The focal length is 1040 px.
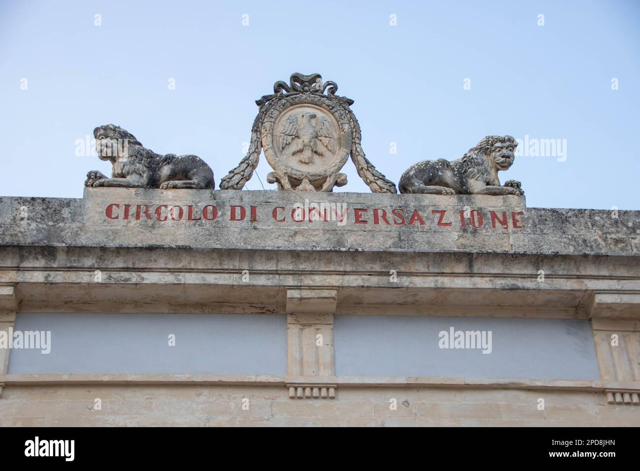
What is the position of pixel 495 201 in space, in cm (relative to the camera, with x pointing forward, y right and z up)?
(1321, 223, 43)

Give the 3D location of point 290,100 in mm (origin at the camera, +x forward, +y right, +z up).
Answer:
(13938, -393, 1808)

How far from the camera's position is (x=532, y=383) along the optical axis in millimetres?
11875

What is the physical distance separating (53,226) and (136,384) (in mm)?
2282

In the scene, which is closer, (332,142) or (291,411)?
(291,411)

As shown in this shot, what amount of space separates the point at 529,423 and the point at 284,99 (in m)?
5.37

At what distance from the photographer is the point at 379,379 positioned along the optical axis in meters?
11.7

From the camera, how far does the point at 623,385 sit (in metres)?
11.9

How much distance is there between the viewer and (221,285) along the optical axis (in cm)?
1191

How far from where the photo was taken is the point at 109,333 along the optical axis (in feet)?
39.4

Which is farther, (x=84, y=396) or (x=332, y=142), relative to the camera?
(x=332, y=142)

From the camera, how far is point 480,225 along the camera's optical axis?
1292 centimetres

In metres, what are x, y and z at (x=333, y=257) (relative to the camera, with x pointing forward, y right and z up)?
(12.12, 0.16, -0.26)

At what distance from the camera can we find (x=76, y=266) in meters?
11.9

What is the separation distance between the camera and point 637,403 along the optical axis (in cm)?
1187

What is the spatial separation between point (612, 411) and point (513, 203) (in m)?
2.90

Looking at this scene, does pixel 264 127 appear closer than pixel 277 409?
No

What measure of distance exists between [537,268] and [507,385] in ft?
4.74

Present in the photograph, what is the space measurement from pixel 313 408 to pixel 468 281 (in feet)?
7.76

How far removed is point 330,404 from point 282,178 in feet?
10.4

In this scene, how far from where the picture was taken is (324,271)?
1209 cm
